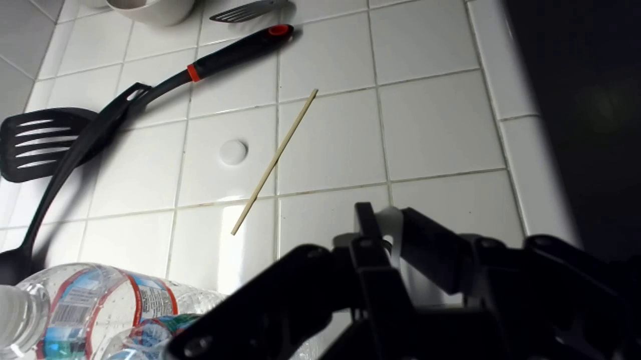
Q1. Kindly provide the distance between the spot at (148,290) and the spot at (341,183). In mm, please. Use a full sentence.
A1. Measured in 3D, the distance from the spot at (148,290) to the spot at (341,183) is 193 millimeters.

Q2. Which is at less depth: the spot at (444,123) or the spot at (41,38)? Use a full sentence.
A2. Of the spot at (444,123) and the spot at (41,38), the lower depth value goes to the spot at (444,123).

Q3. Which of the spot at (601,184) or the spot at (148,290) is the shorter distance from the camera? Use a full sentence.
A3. Between the spot at (601,184) and the spot at (148,290), the lens is nearest to the spot at (148,290).

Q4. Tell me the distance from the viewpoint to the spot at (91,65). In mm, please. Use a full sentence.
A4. The spot at (91,65) has a depth from the camera of 526 millimeters.

